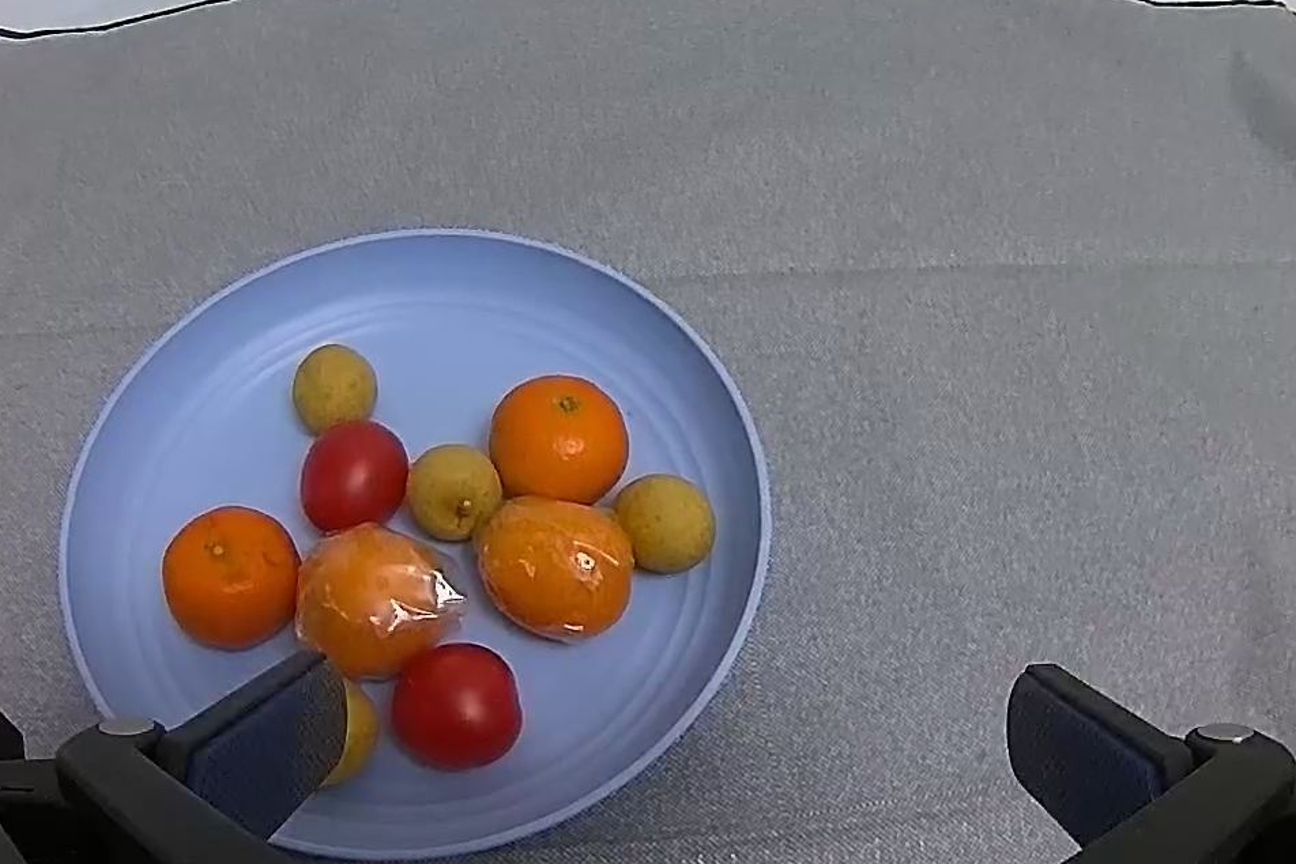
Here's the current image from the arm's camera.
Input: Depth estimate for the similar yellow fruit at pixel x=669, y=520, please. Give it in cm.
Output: about 26.4 centimetres
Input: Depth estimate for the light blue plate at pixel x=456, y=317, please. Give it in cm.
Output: about 31.9 centimetres
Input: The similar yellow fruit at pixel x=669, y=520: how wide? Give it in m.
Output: about 0.023 metres
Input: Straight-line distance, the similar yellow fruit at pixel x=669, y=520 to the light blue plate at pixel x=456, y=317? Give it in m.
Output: about 0.106 metres
